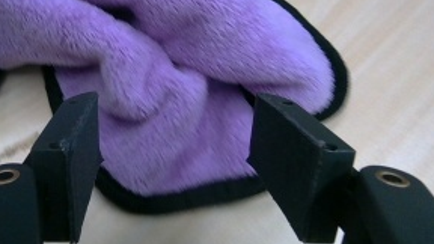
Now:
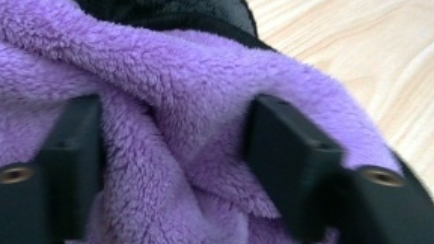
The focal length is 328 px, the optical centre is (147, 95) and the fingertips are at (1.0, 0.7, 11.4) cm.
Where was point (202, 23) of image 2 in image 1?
out of view
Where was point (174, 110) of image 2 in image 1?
[149, 13]
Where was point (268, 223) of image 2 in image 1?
[223, 89]
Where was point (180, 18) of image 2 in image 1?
out of view
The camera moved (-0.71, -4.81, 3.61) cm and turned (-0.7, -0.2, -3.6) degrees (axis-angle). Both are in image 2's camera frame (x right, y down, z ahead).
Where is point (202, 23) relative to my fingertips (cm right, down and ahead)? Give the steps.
Same point in image 1: out of view, so can't triangulate
Depth by eye ≈ 14.0 cm
Right of the camera = (x - centre x) × depth / focal length = (202 - 147) × 14.0 / 328 = 2.3 cm
Down from the camera = (y - centre y) × depth / focal length = (23 - 95) × 14.0 / 328 = -3.1 cm
Offset = (right, down, depth) - fingertips = (2.3, -3.1, 14.0) - (1.0, 0.7, 11.4) = (1.3, -3.8, 2.6) cm
Between the fingers? no
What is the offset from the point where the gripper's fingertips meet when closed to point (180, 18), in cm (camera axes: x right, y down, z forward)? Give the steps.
Same point in image 1: out of view, so can't triangulate
Depth by eye ≈ 14.1 cm
Right of the camera = (x - centre x) × depth / focal length = (180 - 147) × 14.1 / 328 = 1.4 cm
Down from the camera = (y - centre y) × depth / focal length = (18 - 95) × 14.1 / 328 = -3.3 cm
Offset = (right, down, depth) - fingertips = (1.4, -3.3, 14.1) - (1.0, 0.7, 11.4) = (0.4, -4.0, 2.7) cm
Between the fingers? no
